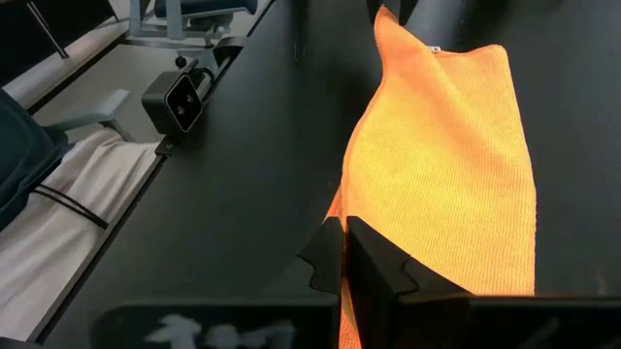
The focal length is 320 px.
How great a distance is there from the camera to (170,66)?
1870mm

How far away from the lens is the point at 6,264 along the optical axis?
471 mm

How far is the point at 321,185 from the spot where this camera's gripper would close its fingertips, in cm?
15.6

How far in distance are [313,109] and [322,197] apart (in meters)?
0.111

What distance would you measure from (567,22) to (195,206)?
51.7cm

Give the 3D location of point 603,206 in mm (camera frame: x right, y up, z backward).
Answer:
(224, -24, -240)

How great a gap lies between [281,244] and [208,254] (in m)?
0.054

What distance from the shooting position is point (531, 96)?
0.324 metres

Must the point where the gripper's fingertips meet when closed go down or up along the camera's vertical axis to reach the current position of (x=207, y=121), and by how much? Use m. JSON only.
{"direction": "up", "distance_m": 0.074}

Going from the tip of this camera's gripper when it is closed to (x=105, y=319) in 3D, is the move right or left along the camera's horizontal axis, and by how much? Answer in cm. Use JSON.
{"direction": "left", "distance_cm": 3.4}

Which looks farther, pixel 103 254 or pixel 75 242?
pixel 75 242

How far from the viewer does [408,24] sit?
0.430m

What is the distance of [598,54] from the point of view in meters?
0.366

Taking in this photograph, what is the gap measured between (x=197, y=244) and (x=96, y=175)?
48.3 cm

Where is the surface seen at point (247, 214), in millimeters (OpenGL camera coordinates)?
(-51, -31, -250)

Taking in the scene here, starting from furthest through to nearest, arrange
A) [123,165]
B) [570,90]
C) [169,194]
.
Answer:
[123,165], [570,90], [169,194]

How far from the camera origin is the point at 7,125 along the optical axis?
560 millimetres

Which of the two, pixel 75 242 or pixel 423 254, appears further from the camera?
pixel 75 242

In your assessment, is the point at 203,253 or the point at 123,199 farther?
the point at 123,199

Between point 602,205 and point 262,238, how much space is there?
0.863 ft

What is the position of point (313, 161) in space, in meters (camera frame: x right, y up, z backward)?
(0.002, 0.013, -0.281)

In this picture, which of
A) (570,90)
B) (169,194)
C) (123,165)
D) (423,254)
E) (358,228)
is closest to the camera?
(358,228)

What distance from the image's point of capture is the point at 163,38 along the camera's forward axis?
135.2cm

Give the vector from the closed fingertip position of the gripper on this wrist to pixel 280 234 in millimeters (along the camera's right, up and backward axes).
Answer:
(-34, -26, -129)

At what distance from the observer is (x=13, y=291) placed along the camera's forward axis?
0.447 metres

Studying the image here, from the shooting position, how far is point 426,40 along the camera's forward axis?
0.403 metres

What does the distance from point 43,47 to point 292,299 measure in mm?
2704
